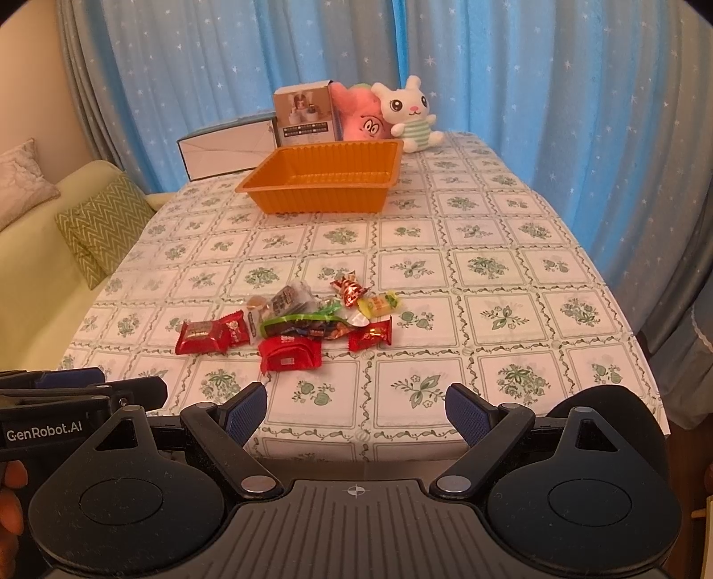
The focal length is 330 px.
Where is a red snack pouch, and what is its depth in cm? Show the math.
Location: (377, 332)
Opposite edges: (348, 338), (391, 330)
Span in pixels = √((391 - 348)² + (338 - 330)²) = 44 px
True span ≈ 4.4 cm
Depth = focal length × true span / span in pixels = 330 × 4.4 / 44 = 33.0 cm
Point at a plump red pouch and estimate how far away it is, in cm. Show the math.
Location: (283, 352)
Opposite edges: (261, 355), (320, 349)
Span in pixels = √((320 - 261)² + (355 - 349)²) = 59 px
True span ≈ 6.1 cm
Depth = focal length × true span / span in pixels = 330 × 6.1 / 59 = 34.1 cm
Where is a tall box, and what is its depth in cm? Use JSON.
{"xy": [303, 107], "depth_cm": 67.2}
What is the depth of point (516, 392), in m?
0.280
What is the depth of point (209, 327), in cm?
34.9
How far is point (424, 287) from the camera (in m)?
0.395
